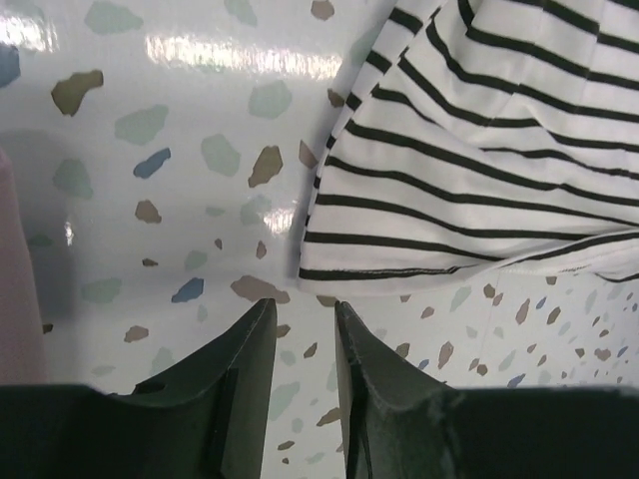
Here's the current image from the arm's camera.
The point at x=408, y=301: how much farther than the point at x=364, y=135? about 1.9 inches
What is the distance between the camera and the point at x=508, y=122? about 8.6 inches
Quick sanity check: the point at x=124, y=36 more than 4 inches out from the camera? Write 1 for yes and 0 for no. 1
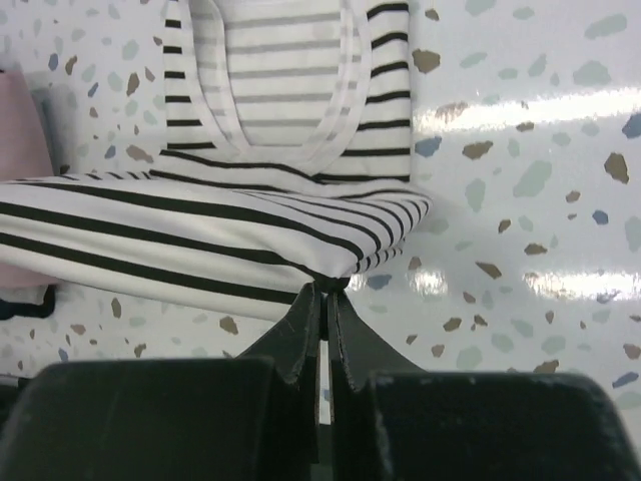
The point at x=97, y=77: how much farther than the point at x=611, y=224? about 4.2 inches
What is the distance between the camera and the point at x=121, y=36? about 13.2 inches
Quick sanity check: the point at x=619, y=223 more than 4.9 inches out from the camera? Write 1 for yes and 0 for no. 1
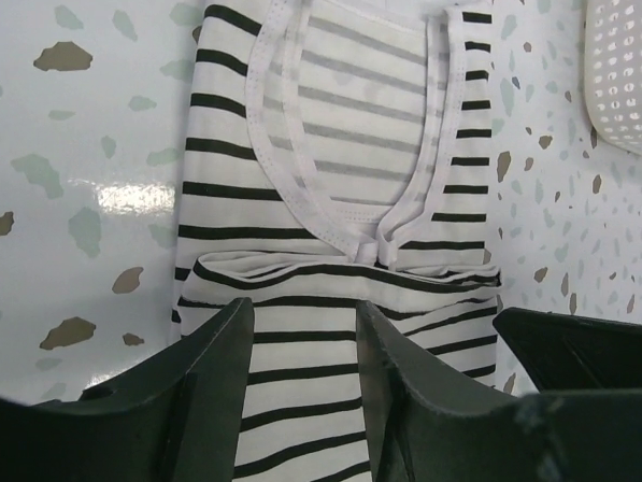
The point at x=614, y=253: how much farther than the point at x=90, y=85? about 9.3 inches
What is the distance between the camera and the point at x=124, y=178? about 6.8 inches
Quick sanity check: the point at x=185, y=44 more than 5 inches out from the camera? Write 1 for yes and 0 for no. 1
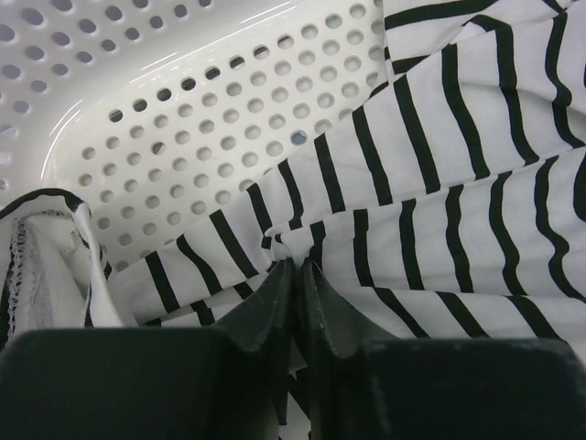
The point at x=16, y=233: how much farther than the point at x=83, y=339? about 3.7 inches
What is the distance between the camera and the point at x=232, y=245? about 6.0 inches
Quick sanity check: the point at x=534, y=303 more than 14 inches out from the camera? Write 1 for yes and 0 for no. 0
